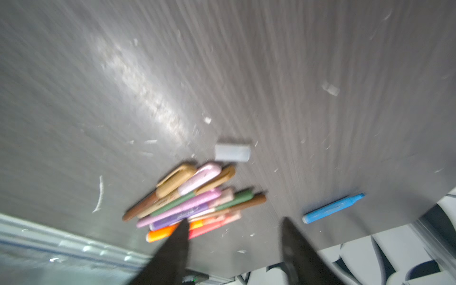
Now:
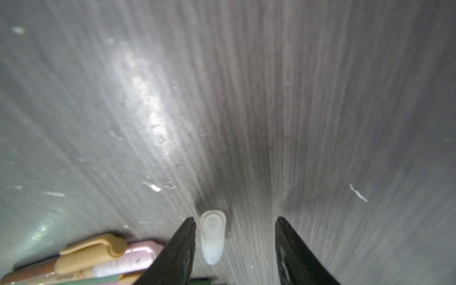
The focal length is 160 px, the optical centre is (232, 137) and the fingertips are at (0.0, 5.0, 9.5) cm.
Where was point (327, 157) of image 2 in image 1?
[303, 69]
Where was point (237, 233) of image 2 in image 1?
[260, 143]
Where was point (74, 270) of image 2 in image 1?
[169, 192]
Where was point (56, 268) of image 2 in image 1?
[158, 195]
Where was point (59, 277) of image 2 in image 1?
[158, 203]
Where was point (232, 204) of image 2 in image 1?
[255, 120]
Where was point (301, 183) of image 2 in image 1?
[292, 93]
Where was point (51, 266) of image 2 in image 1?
[154, 195]
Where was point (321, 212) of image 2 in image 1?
[310, 112]
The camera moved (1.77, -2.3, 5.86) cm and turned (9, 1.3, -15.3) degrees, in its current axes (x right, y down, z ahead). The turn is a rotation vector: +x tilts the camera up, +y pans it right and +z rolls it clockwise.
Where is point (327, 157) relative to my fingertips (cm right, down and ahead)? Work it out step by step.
In image 1: (303, 69)
Lens distortion: small, but non-square pixels can throw off triangulation
Estimated depth: about 7.7 cm
Right of the camera = (x - centre x) * depth / focal length = (327 - 232) * 7.7 / 160 = 4.6 cm
Down from the camera = (y - centre y) * depth / focal length = (157 - 137) * 7.7 / 160 = 1.0 cm
Offset = (right, down, depth) - fingertips = (4.6, 1.0, 7.7) - (0.0, 5.0, 9.5) = (4.6, -4.0, -1.8) cm
Would closing now pinch that exact spot? no
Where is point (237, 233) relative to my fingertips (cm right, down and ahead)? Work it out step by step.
In image 1: (260, 143)
Lens distortion: small, but non-square pixels can throw off triangulation
Estimated depth: about 11.3 cm
Right of the camera: about 0.4 cm
Down from the camera: about 6.4 cm
Offset = (right, down, depth) - fingertips = (0.4, 6.4, 11.3) - (0.0, 5.0, 9.5) = (0.4, 1.4, 1.8) cm
Would closing now pinch that exact spot? no
